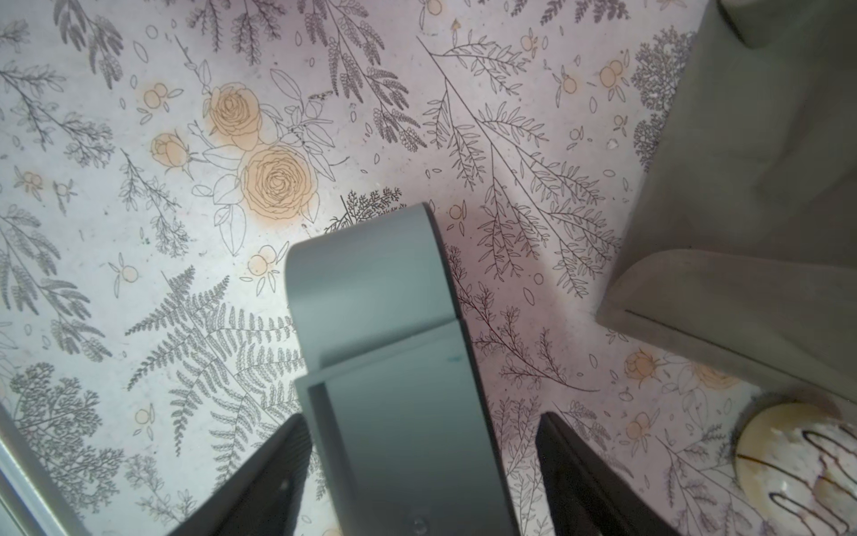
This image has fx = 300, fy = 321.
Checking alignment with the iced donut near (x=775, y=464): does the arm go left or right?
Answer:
right
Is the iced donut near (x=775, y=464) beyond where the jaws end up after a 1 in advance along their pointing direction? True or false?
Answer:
true
